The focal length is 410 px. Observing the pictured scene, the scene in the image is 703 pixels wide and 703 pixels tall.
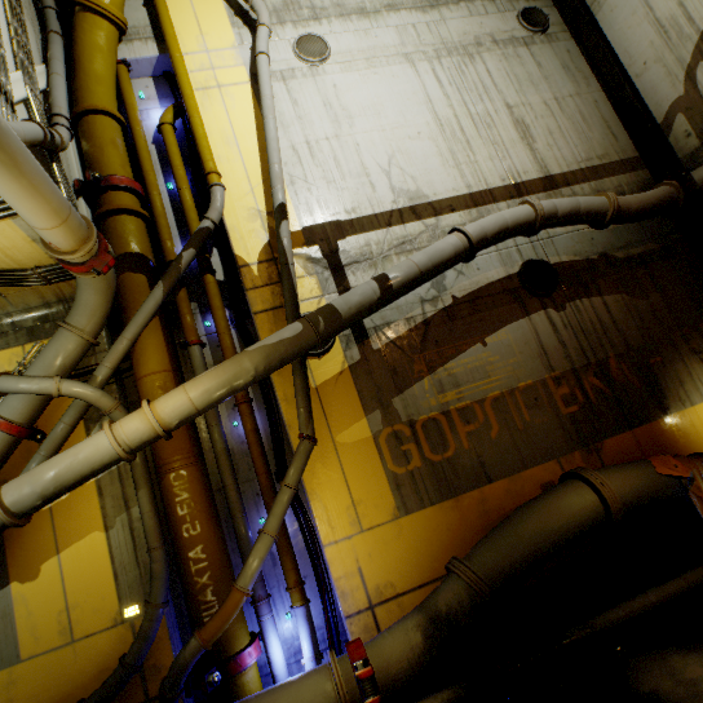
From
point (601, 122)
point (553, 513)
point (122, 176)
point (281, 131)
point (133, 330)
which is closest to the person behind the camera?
point (553, 513)

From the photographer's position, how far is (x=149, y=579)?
5.84 metres

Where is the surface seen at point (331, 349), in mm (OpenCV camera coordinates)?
(-355, -22, 7303)

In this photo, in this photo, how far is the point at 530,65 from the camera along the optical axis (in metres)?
10.1

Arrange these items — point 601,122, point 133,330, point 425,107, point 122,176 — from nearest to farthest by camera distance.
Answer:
point 133,330 → point 122,176 → point 425,107 → point 601,122

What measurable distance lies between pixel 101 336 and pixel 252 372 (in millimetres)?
2968

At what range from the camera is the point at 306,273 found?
7.67m

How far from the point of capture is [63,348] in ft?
19.4

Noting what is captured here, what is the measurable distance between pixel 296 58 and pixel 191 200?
412 cm

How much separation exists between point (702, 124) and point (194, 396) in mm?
10994

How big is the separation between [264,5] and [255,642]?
455 inches

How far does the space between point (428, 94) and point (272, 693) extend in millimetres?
11109

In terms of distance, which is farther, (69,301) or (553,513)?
(69,301)

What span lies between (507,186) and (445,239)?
312 centimetres

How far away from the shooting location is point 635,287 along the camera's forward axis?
8.70m

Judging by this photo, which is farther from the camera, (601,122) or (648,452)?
(601,122)

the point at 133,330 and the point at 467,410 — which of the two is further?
the point at 467,410

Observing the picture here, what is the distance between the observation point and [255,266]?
7.54 meters

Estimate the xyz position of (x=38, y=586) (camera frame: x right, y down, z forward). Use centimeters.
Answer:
(-443, 332, 560)

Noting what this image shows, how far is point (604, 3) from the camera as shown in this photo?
9921 mm

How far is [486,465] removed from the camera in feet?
23.3

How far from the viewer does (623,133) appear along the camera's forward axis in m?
9.93

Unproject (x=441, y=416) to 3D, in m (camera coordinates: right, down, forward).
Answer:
(1.57, 1.15, 7.25)
